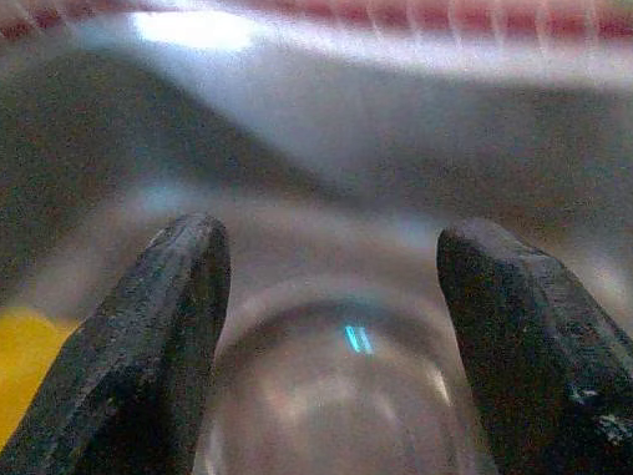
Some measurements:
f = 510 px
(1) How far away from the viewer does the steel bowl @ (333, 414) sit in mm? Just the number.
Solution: 263
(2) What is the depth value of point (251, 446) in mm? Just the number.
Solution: 254
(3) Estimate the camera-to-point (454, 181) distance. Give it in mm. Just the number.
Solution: 278
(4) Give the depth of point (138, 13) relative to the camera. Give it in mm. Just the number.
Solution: 276
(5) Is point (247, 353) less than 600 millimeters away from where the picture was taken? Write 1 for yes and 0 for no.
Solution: 1
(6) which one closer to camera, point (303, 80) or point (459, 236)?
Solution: point (459, 236)
